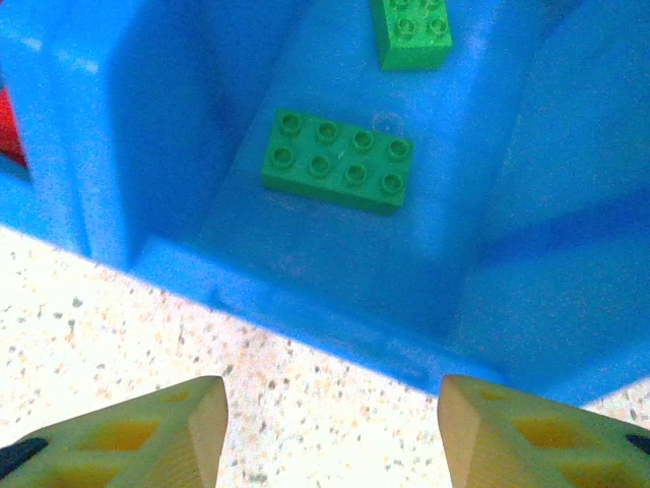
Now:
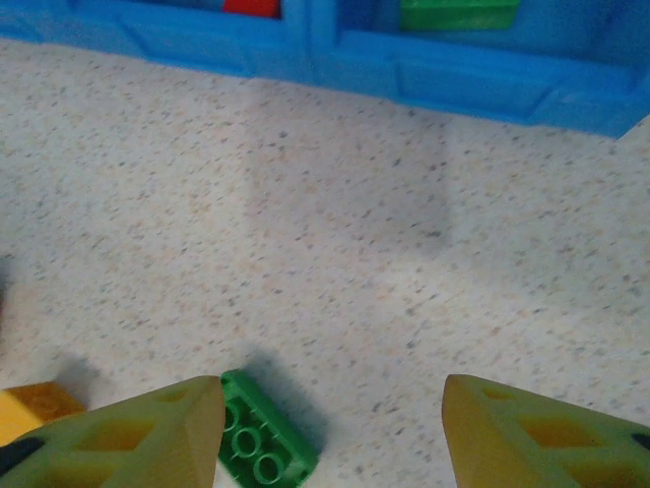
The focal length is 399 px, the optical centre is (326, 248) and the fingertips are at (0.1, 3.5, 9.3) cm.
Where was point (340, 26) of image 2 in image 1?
[145, 231]
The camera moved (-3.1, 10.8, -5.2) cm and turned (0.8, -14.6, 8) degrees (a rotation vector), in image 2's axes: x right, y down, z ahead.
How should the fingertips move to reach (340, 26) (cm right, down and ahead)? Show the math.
Same point in image 1: (145, 231)
Lens distortion: small
With the camera's turn undone = (145, 231) rotated by (-0.8, 14.6, -8) degrees = (257, 254)
Shift in y = 254 - 26 = 228 px
Pixels from centre = 254 - 248 = 6 px
Depth = (focal length · move down - pixels from centre · move ahead) / shift = (399 · 10.8 - 6 · (-5.2)) / 228 = (4309.2 - (-31.2)) / 228 = 4340.4 / 228 = 19.0 cm
Right of the camera = (x - centre x) · depth / focal length = (340 - 326) · 19.0 / 399 = 0.7 cm
Down from the camera = (y - centre y) · depth / focal length = (26 - 248) · 19.0 / 399 = -10.6 cm
From the fingertips = (right, down, depth) - fingertips = (0.7, -10.6, 19.0) - (0.1, 3.5, 9.3) = (0.6, -14.1, 9.7) cm
If I closed now, would that point be between the fingertips? no
